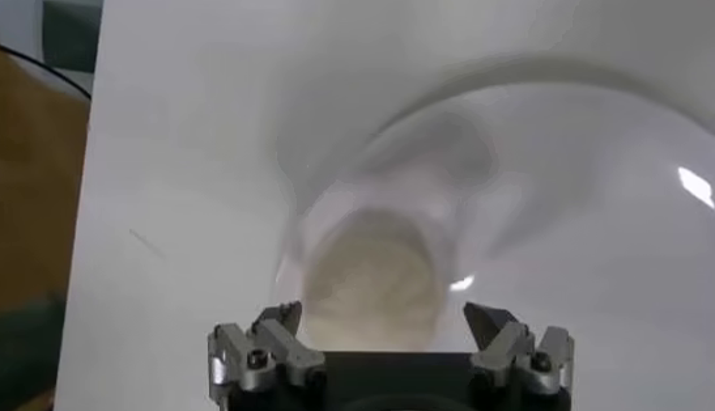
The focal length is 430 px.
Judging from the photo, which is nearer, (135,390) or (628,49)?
(628,49)

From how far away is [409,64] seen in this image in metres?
0.28

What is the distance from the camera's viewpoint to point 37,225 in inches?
43.91

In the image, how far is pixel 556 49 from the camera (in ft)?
0.87

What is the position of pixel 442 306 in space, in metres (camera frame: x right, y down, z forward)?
(0.054, 0.064, 0.271)

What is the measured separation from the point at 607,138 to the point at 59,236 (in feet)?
4.12

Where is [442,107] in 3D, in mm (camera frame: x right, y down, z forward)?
(48, -55, 247)

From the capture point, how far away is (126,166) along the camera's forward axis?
296mm

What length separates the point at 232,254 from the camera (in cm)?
29.0

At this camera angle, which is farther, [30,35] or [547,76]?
[30,35]

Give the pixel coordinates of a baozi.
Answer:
(373, 280)

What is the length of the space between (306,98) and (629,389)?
27.3 cm

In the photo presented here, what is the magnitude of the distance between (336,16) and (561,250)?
0.20 metres

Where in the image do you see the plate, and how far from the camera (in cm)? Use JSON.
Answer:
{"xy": [622, 231], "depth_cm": 25.8}

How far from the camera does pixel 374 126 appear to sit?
278mm

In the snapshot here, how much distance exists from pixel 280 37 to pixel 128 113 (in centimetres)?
11.5

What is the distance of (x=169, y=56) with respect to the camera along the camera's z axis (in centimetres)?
29.2

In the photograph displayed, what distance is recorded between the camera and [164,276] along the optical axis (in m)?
0.29
